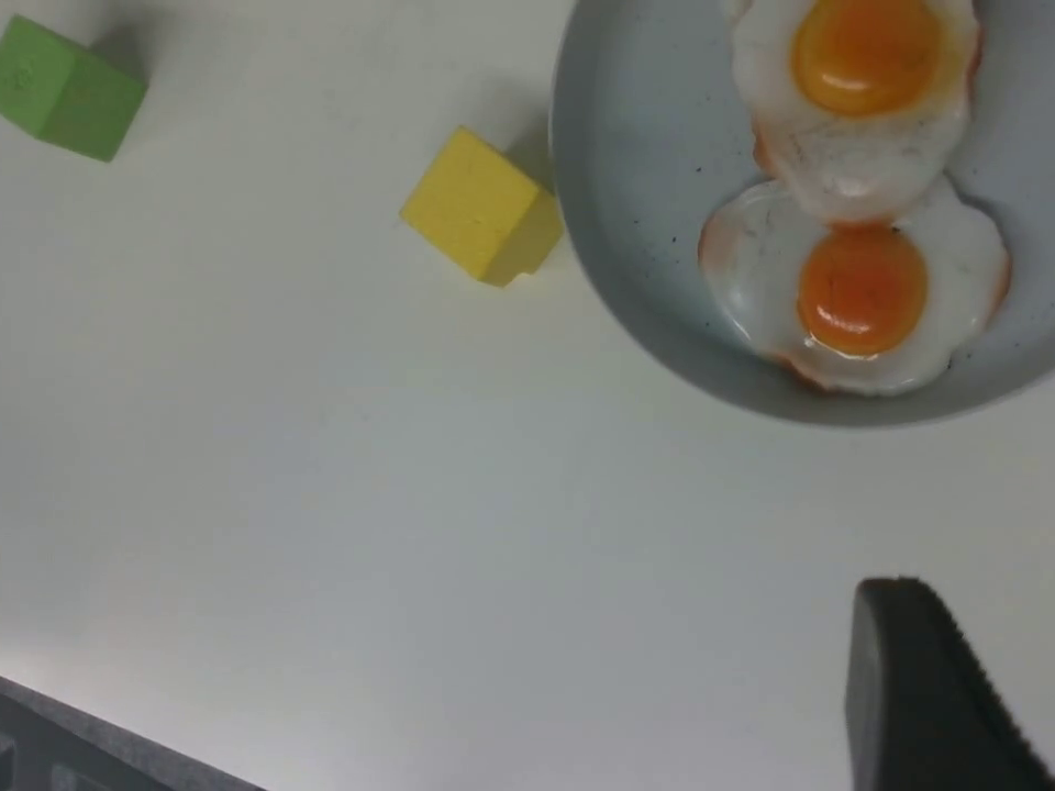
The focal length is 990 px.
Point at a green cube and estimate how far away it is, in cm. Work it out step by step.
Position in the image: (62, 95)
Opposite edges: (37, 138), (83, 48)
Span in the image = √((83 - 37)² + (138 - 48)²) = 101 px
True span ≈ 3.6 cm
Depth = focal length × true span / span in the image = 990 × 3.6 / 101 = 35.3 cm
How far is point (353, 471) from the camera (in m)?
0.36
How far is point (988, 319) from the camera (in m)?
0.29
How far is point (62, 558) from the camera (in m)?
0.39
